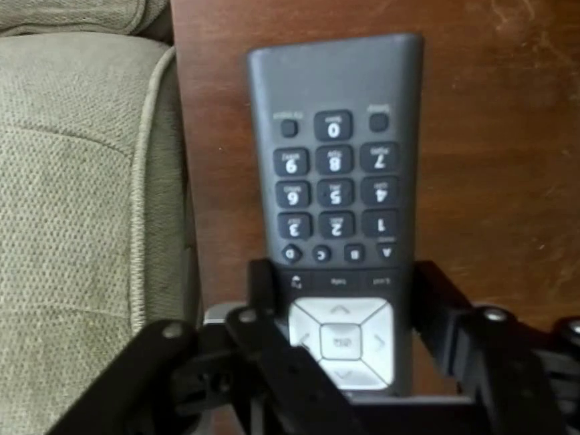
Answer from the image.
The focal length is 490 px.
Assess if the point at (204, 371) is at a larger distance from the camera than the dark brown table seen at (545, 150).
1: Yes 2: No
2
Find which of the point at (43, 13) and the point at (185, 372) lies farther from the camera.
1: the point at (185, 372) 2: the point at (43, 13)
2
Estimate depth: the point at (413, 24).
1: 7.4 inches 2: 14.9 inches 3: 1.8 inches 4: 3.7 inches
2
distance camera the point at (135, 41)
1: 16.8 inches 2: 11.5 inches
1
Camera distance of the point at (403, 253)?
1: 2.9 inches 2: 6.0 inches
2
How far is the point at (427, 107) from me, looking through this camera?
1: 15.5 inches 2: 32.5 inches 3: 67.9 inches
1
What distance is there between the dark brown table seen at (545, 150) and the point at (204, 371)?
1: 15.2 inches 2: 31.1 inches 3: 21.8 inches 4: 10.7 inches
1
